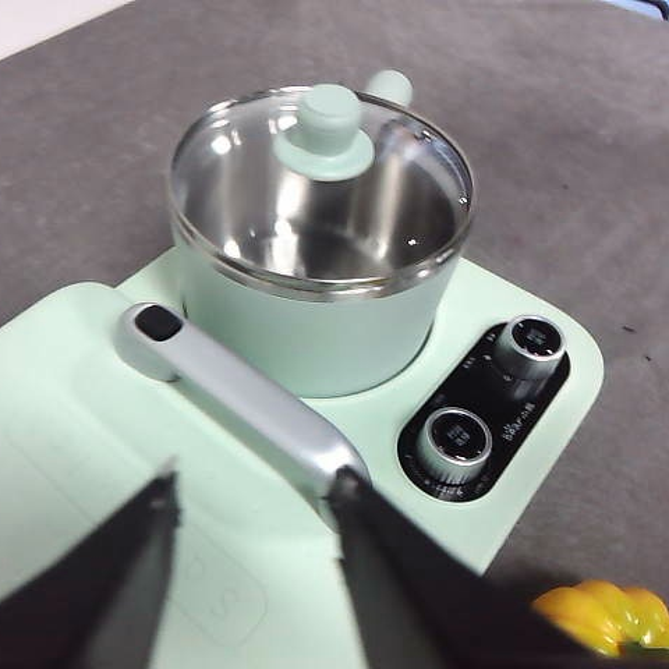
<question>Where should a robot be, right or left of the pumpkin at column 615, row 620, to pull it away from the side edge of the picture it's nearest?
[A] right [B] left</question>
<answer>[B]</answer>
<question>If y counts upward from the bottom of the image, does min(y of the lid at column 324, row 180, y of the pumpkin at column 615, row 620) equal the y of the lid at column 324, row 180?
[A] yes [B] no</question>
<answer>[B]</answer>
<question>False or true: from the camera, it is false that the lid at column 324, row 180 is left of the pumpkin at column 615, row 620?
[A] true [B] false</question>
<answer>[B]</answer>
